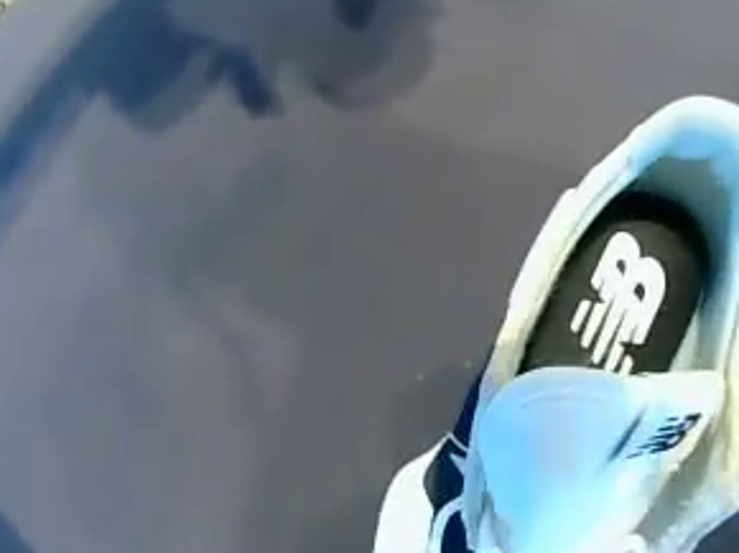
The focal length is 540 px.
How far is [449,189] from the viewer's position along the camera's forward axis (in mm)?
265

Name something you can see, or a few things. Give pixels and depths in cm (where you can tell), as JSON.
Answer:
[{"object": "tongue", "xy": [577, 465]}, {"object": "black insole", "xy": [612, 286], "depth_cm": 18.8}]

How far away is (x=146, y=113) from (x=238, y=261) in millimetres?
143

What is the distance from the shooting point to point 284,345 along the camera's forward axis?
0.262m

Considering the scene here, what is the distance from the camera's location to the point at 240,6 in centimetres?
34.3

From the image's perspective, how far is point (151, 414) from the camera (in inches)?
10.68

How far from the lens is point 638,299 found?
18.4cm

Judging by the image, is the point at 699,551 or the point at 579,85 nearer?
the point at 699,551

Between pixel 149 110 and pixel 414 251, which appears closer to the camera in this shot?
pixel 414 251

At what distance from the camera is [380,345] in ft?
0.822

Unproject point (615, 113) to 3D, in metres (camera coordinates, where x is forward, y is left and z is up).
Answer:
(0.259, -0.124, 0.092)

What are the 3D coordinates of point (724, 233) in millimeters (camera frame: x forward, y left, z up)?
(154, -118, 19)

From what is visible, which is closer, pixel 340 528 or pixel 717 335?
pixel 717 335

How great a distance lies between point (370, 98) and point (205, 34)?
150 mm

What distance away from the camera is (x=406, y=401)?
0.790ft

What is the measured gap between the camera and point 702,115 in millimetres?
130

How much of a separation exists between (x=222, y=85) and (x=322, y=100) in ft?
0.246

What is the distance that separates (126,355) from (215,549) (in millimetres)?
115
